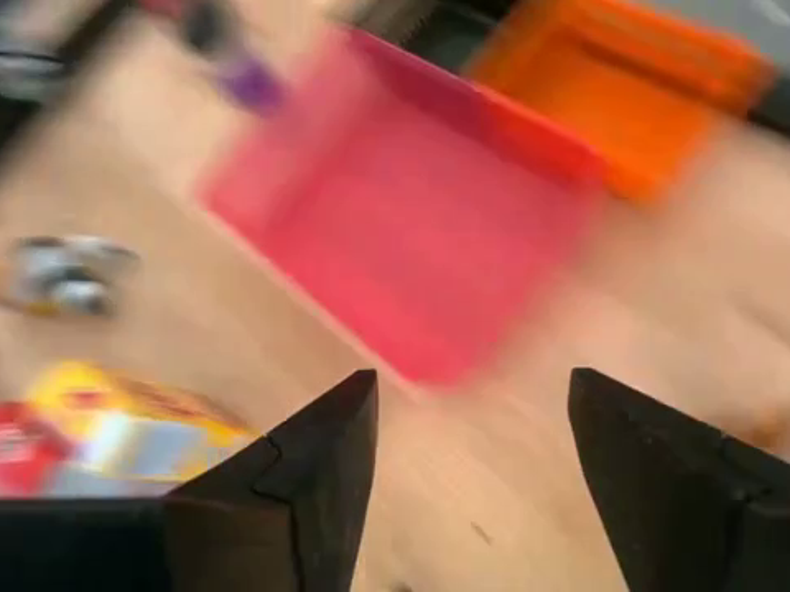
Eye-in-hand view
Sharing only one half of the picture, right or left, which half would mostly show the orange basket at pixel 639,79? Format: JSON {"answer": "right"}
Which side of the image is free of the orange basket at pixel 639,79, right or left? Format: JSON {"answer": "left"}
